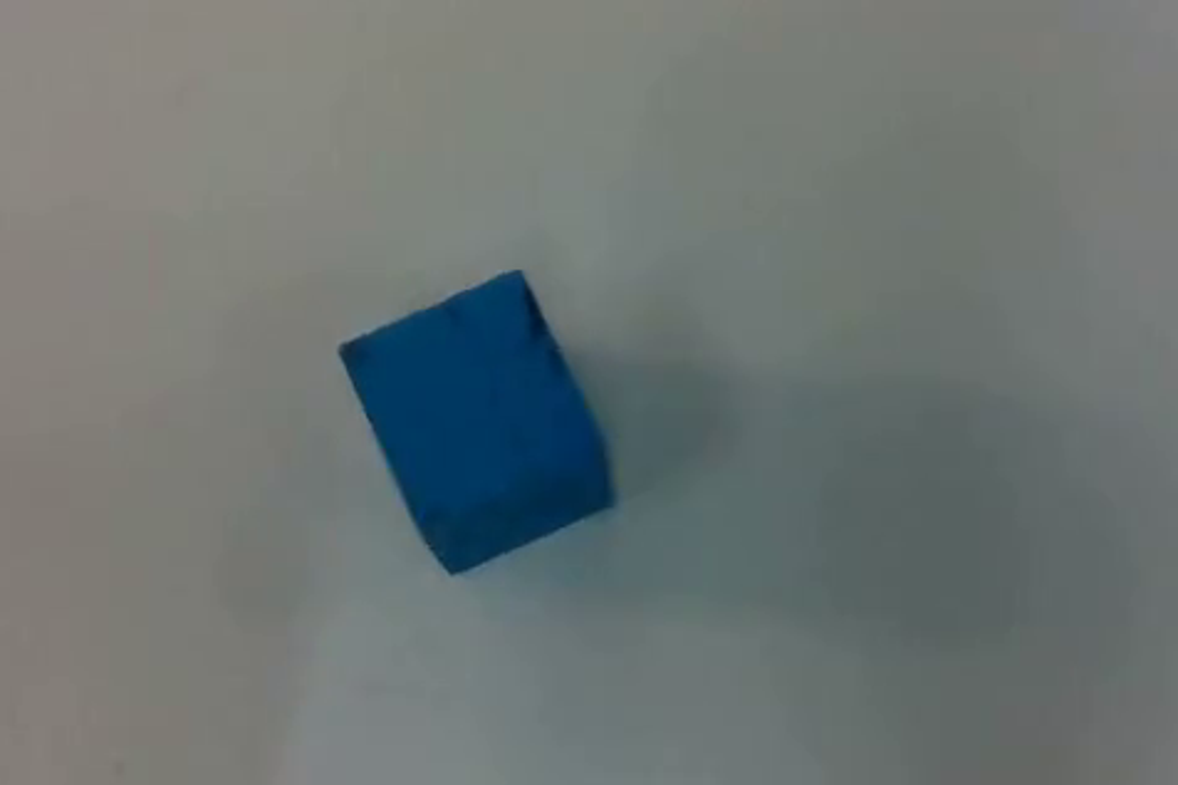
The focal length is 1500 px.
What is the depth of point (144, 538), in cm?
39.5
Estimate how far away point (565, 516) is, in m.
0.38
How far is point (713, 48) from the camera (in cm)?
42.7
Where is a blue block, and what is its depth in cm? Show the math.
Position in the image: (491, 437)
Opposite edges: (432, 308), (534, 539)
Apparent span = √((534 − 432)² + (539 − 308)²) = 253 px
Physical span ≈ 6.3 cm
Distance from the camera = focal length × physical span / apparent span = 1500 × 6.3 / 253 = 37.4 cm
